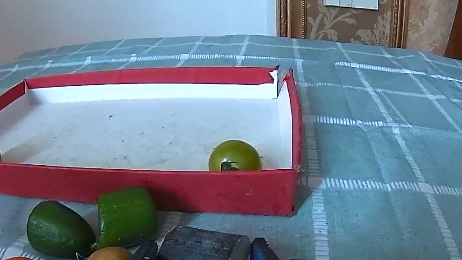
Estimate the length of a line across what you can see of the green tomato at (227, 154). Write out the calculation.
Physical span ≈ 3.1 cm
Opposite edges: (209, 155), (259, 154)
Span in pixels = √((259 - 209)² + (155 - 154)²) = 50 px
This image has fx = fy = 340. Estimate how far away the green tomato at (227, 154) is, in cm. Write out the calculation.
Depth = focal length · physical span / span in pixels = 340 · 3.1 / 50 = 21.1 cm
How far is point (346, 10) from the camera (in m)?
0.79
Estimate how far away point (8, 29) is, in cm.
82.4
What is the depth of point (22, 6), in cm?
79.5
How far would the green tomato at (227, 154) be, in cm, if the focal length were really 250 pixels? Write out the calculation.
Depth = focal length · physical span / span in pixels = 250 · 3.1 / 50 = 15.5 cm
